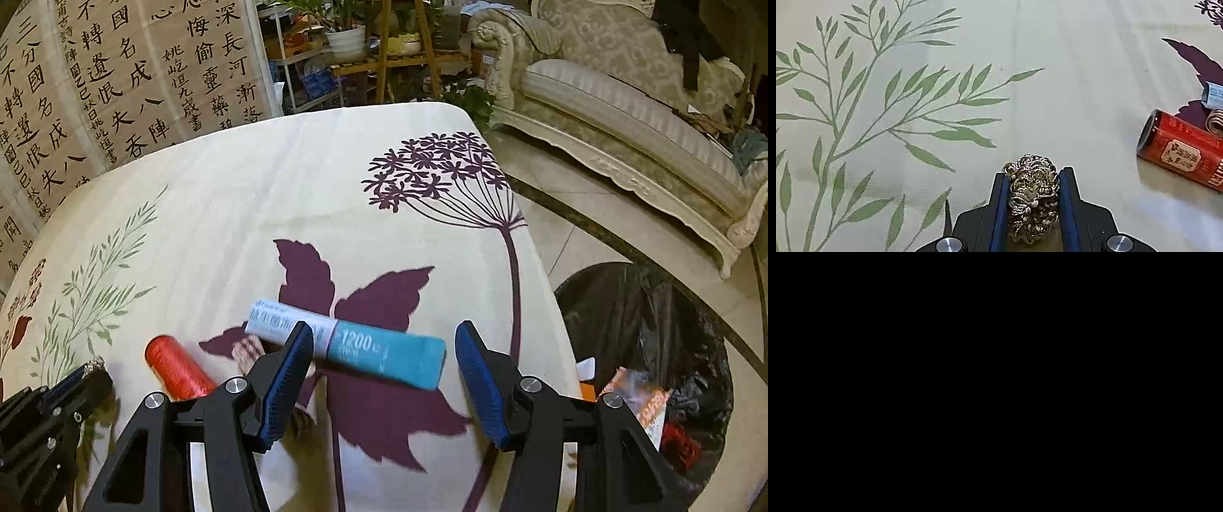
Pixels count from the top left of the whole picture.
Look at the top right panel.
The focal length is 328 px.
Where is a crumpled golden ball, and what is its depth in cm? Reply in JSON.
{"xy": [1032, 203], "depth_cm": 11.2}
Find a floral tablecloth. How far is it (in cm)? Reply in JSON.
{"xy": [1030, 11], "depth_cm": 21.9}
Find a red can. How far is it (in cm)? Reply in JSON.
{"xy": [1200, 157], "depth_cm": 13.3}
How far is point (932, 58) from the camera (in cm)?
17.7
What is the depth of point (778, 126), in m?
0.13
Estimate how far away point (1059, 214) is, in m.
0.11
